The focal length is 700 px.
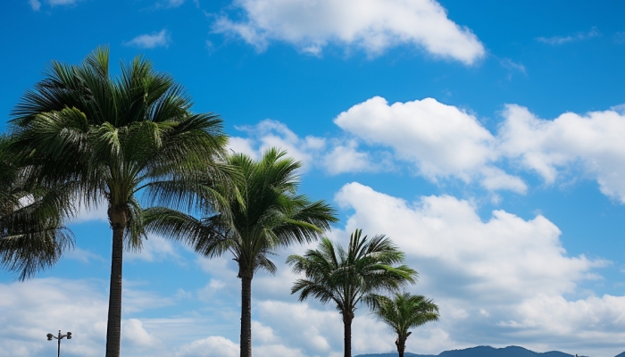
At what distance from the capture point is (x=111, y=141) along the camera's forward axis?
46.5 feet

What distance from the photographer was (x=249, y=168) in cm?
2288

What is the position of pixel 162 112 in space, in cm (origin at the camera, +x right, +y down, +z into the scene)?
(-347, -152, 1623)

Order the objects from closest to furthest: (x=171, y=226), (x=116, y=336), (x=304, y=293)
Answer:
1. (x=116, y=336)
2. (x=171, y=226)
3. (x=304, y=293)

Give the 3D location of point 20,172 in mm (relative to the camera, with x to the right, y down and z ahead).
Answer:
(-6963, -139, 16719)

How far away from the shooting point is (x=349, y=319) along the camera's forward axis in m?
29.6

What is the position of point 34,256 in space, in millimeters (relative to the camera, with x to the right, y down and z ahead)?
(-7972, 2239, 20062)

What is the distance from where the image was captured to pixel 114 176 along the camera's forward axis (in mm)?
15320

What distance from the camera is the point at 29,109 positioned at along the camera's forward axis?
15.8m

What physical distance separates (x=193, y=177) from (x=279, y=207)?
21.3ft

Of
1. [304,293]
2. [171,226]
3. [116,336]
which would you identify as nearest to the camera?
[116,336]

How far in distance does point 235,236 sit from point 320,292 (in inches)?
403

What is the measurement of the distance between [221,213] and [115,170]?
313 cm

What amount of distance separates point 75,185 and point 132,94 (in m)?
2.44

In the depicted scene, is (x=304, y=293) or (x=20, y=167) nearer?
(x=20, y=167)

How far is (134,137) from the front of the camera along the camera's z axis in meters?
15.0

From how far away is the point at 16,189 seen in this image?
735 inches

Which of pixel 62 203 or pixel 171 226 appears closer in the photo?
pixel 62 203

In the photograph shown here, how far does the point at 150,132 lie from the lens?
48.3ft

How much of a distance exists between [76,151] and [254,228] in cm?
788

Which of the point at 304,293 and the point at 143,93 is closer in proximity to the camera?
the point at 143,93

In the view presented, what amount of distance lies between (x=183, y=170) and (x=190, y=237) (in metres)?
6.03

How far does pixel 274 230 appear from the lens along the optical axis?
888 inches
